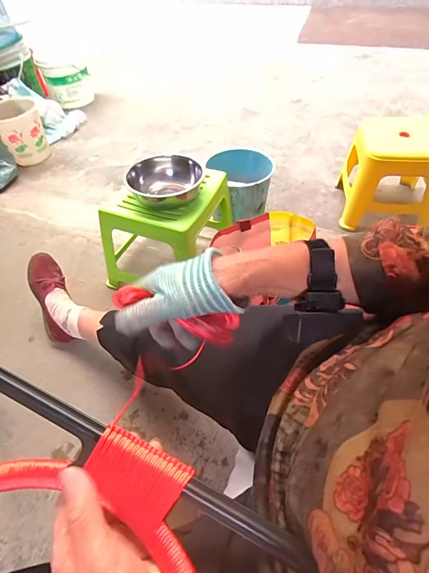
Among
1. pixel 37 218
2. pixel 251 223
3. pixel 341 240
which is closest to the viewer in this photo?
pixel 341 240

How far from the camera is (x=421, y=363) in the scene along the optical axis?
0.697 ft

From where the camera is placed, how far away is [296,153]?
149.7cm

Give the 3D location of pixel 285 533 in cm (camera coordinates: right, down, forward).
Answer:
(4.9, 17.1, 25.7)

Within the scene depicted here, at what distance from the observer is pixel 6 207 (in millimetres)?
1329

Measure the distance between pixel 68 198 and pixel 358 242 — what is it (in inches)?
52.26

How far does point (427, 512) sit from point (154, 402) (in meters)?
0.75

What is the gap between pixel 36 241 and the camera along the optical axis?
47.84 inches

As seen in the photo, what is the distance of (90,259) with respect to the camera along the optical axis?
113.4 centimetres

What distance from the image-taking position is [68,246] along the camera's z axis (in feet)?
3.88

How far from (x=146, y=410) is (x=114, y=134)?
137.8 centimetres

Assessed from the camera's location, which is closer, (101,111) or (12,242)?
(12,242)

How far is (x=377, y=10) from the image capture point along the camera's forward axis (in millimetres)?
2070

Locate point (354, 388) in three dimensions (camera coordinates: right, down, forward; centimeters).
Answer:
(9.9, 7.1, 25.6)

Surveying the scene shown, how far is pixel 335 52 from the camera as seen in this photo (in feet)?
6.54

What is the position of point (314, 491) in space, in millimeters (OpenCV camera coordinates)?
(64, 132, 237)

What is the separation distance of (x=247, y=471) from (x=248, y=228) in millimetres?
524

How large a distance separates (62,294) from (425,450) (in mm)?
874

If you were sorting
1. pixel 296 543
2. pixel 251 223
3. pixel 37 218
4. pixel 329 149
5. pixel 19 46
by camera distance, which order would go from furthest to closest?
pixel 19 46 → pixel 329 149 → pixel 37 218 → pixel 251 223 → pixel 296 543

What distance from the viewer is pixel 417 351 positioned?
0.727 ft

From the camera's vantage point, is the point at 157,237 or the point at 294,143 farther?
the point at 294,143

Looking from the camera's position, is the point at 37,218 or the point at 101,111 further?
the point at 101,111

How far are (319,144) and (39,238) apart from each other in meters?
1.21
